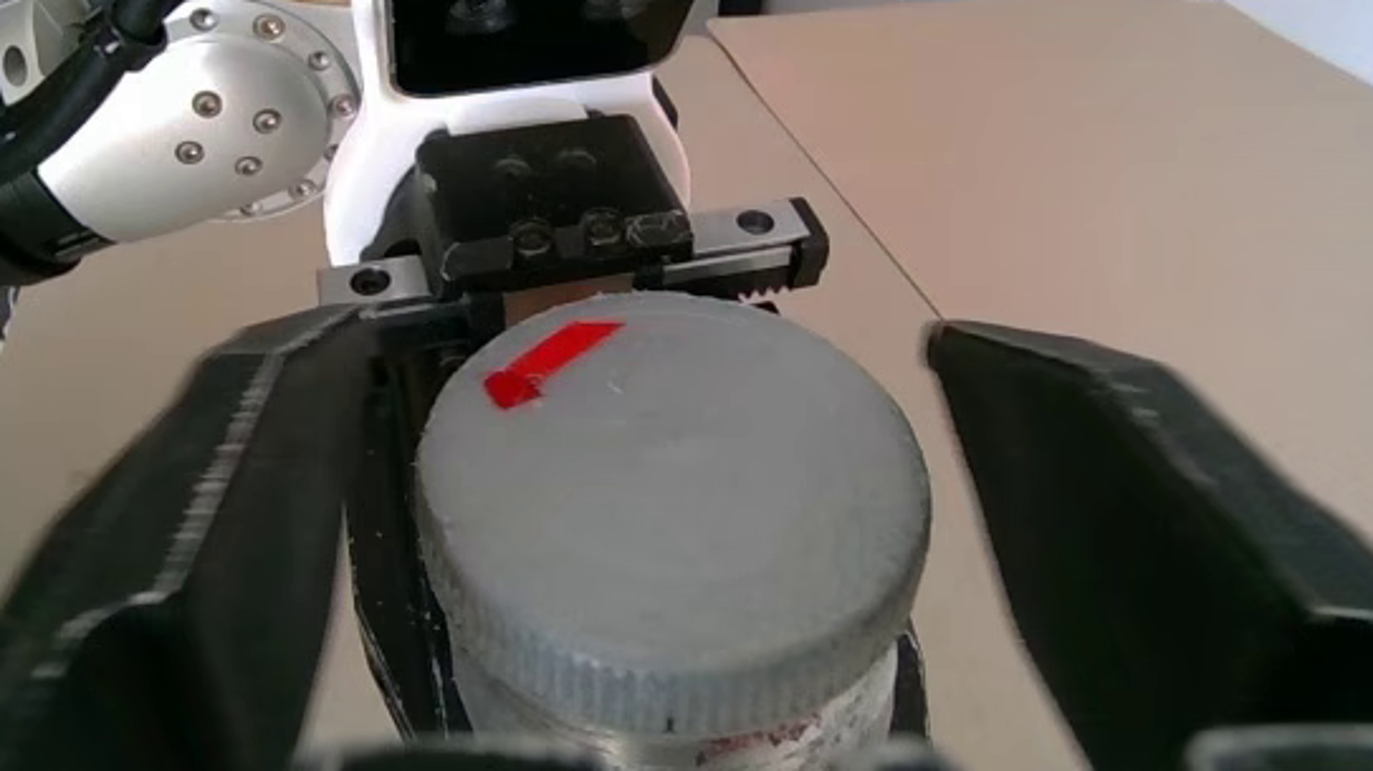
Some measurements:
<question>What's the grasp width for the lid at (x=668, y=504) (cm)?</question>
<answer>About 4 cm</answer>
